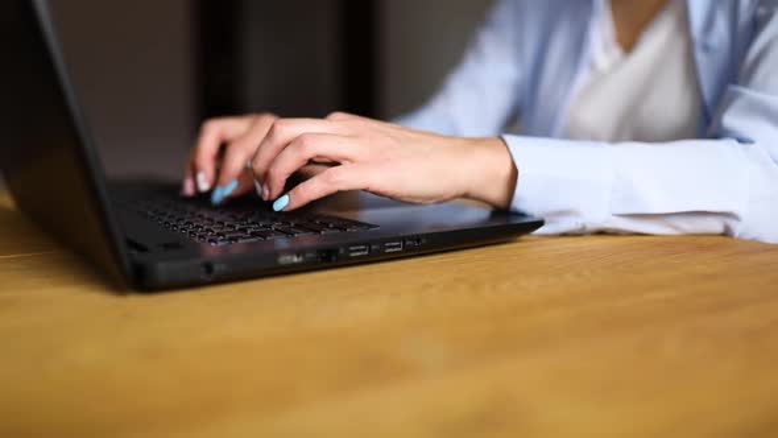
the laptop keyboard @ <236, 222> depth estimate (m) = 0.577
